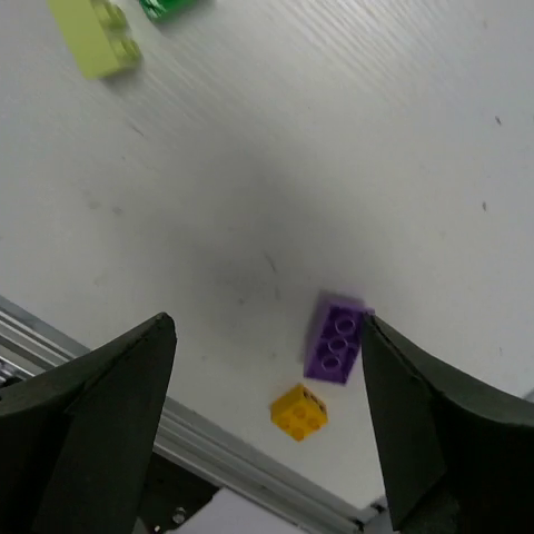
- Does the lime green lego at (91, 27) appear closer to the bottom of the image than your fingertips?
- No.
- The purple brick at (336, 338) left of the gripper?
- No.
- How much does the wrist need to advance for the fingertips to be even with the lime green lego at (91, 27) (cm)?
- About 13.6 centimeters.
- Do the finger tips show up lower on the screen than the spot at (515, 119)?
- Yes.
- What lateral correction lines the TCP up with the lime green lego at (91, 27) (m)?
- 0.086 meters to the left.
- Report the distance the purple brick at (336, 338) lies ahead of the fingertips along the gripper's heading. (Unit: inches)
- About 2.7 inches.
